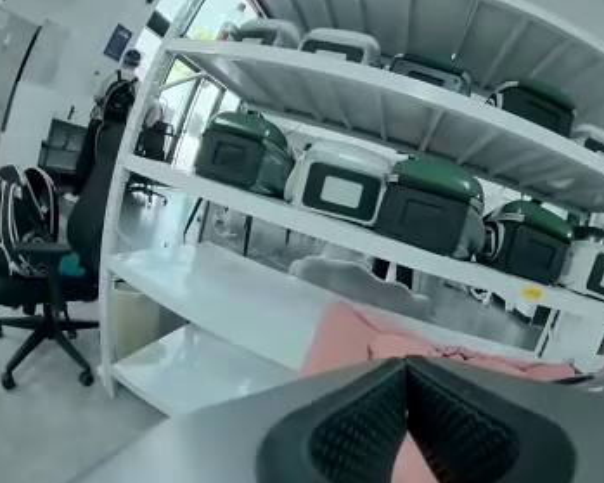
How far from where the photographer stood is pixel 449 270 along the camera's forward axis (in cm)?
55.0

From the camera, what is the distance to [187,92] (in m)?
5.035

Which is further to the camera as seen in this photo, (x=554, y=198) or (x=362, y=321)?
(x=554, y=198)

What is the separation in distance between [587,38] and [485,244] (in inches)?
29.71

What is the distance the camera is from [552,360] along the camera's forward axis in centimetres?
86.6

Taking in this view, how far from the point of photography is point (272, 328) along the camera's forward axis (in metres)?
0.865

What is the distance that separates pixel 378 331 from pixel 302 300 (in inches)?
23.30

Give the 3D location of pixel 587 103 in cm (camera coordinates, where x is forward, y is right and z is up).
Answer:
(53.6, 109.0, 57.0)

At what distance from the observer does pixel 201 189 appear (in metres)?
0.751

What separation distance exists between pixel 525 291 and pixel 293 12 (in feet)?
4.640

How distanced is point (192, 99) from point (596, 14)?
242.60 inches

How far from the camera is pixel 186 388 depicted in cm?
104.1

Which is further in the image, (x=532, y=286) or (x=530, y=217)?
(x=530, y=217)

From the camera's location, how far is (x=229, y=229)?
3.369 metres

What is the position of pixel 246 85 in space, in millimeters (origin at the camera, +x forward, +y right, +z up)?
(1070, -275, 659)

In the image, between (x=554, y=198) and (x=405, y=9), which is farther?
(x=554, y=198)

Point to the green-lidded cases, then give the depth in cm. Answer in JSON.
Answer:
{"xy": [428, 205], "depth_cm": 62.7}

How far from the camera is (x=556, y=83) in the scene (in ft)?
1.886
